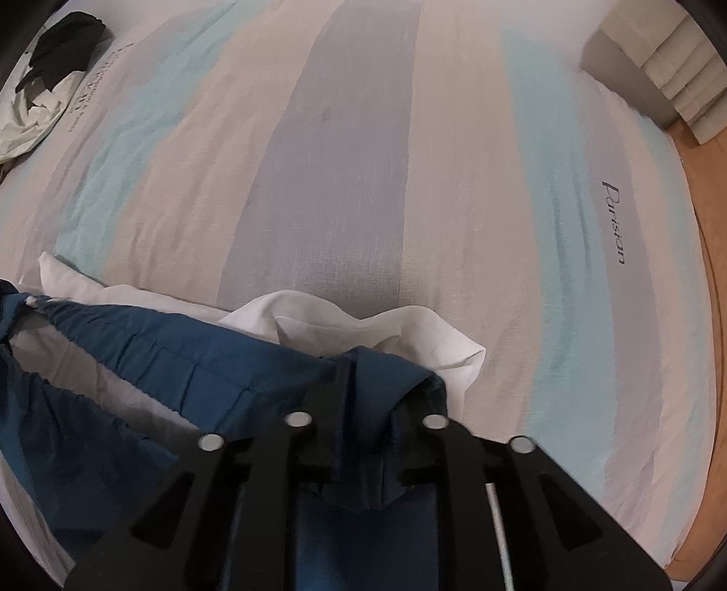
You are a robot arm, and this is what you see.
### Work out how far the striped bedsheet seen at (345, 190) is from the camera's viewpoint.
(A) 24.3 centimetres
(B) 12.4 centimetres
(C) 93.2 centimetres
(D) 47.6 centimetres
(A) 24.3 centimetres

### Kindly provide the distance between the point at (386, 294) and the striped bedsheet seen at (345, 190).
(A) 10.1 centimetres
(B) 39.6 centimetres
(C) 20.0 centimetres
(A) 10.1 centimetres

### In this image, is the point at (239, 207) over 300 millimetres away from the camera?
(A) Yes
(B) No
(B) No

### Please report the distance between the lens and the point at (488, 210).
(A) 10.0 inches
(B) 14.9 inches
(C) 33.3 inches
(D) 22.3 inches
(A) 10.0 inches

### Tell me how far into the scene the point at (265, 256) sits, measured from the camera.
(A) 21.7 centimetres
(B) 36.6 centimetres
(A) 21.7 centimetres

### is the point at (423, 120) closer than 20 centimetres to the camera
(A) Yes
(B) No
(B) No

